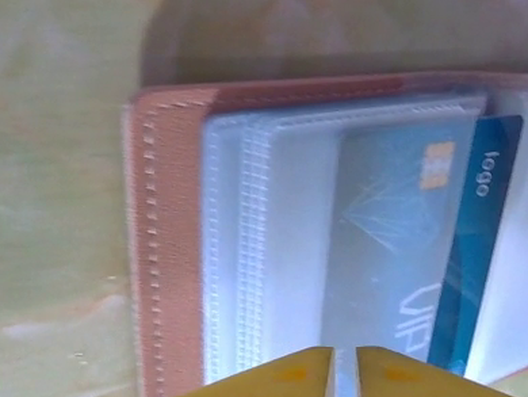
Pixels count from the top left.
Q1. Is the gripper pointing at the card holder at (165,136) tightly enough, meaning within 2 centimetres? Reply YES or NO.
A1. NO.

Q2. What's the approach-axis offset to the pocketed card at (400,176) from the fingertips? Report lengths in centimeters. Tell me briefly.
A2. Roughly 3.1 centimetres ahead of the tips.

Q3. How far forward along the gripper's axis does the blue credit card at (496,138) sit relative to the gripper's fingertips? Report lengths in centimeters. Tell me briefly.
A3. Looks like 4.6 centimetres.

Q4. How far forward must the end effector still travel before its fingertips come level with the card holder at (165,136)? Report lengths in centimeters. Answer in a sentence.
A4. The card holder at (165,136) is 1.4 centimetres ahead.

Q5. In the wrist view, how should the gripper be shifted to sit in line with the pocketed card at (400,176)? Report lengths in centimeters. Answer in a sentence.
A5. 1.1 centimetres to the right and 1.6 centimetres up should do it.

